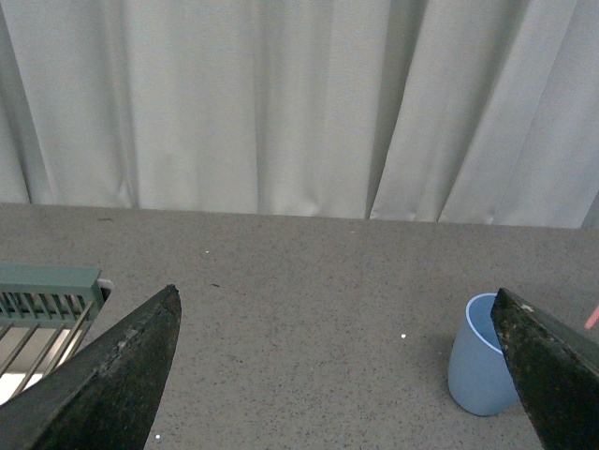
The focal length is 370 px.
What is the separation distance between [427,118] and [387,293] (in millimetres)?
269

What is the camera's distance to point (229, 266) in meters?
0.54

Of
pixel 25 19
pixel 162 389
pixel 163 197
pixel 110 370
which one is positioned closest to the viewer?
pixel 110 370

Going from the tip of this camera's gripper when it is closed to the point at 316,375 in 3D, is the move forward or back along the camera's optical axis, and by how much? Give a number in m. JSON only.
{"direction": "forward", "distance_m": 0.298}

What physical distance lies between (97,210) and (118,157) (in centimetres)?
10.1

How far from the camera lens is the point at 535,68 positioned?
51.5 cm

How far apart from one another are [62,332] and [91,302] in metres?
0.05

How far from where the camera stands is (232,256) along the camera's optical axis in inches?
21.98

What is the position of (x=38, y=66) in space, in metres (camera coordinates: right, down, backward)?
(-0.365, -0.231, -0.520)

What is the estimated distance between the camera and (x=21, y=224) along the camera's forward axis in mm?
598

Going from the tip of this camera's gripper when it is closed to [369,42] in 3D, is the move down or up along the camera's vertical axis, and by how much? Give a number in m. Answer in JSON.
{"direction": "up", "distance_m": 0.276}

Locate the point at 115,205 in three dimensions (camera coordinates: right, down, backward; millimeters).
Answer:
(-323, -44, -655)

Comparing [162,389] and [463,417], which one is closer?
[162,389]

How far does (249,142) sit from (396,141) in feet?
0.75

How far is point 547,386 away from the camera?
7.9cm

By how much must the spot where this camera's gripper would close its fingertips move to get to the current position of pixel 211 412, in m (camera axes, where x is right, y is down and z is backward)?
(-0.093, 0.153, -0.256)

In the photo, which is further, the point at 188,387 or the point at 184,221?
the point at 184,221

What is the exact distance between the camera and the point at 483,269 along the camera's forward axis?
0.57 m

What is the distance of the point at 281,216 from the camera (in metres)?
0.66

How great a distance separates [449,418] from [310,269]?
0.26m

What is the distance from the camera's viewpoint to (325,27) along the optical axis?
0.50 metres

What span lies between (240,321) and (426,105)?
40.1 cm

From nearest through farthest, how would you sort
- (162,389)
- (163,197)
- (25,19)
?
(162,389) → (25,19) → (163,197)

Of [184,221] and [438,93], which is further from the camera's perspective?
[184,221]

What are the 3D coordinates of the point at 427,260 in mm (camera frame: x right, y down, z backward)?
(200, 45, -582)

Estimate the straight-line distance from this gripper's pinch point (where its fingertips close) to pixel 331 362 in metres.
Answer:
0.34

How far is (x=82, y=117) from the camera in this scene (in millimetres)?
567
